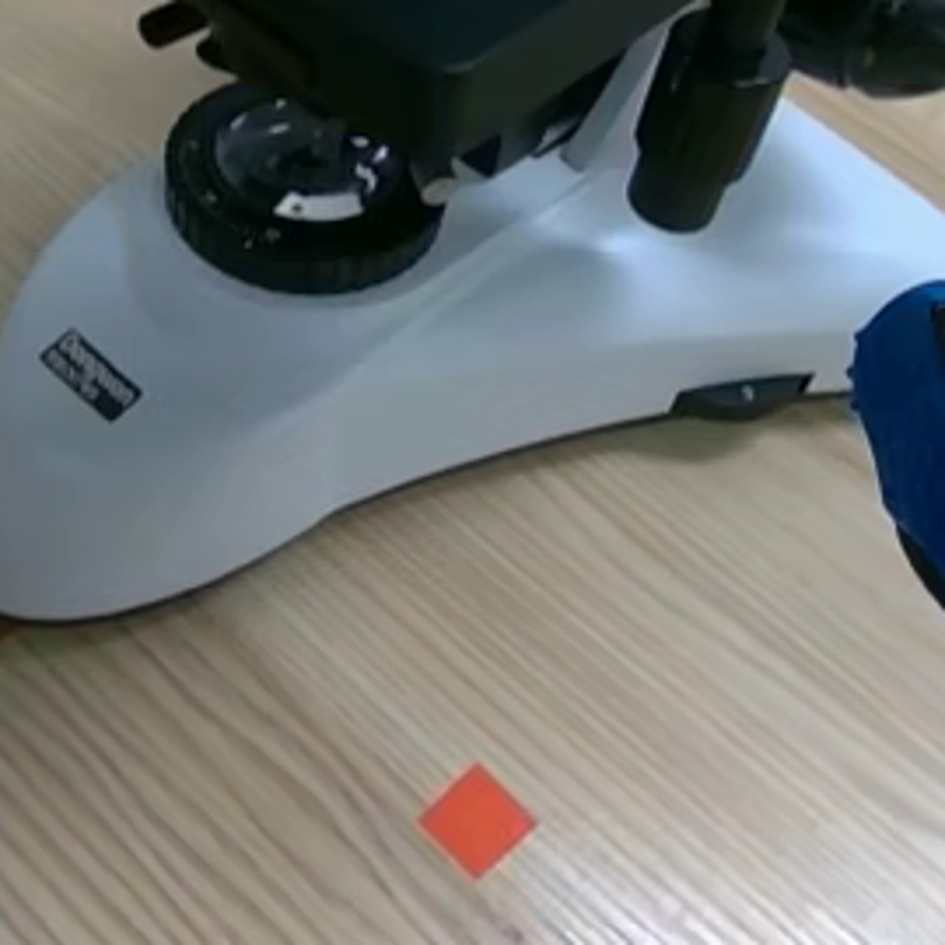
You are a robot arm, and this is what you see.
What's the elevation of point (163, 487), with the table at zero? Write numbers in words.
Five centimetres
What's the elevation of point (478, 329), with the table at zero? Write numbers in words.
Six centimetres
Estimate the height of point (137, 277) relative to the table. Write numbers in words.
Seven centimetres
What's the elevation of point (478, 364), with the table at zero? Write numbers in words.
Five centimetres
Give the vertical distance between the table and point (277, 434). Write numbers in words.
Six centimetres
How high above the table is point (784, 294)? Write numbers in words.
Five centimetres
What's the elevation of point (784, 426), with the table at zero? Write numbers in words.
Zero centimetres
